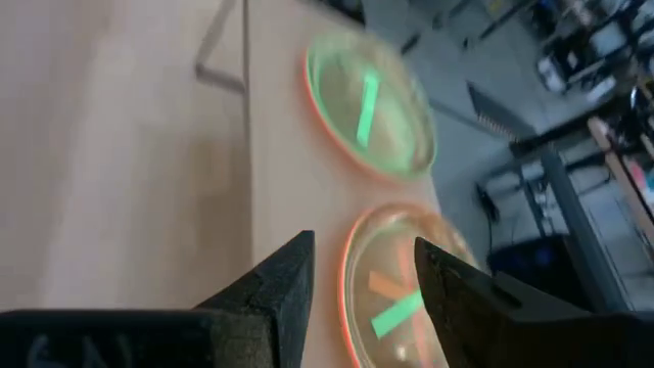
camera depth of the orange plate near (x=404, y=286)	0.236m.
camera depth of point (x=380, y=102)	0.312m.
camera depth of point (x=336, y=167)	0.250m.
